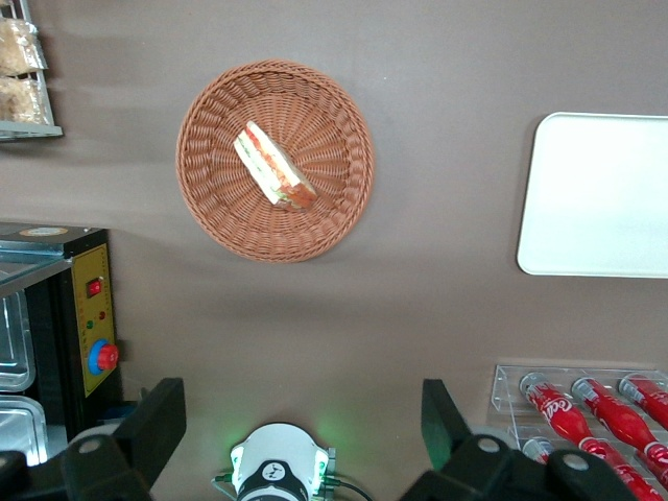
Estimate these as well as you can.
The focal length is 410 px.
In a smallest-to-largest lineup, would putting the sandwich before the basket near (305, 112) be a mistake?
no
Would the basket near (305, 112) overhang the gripper less than the sandwich does?
no
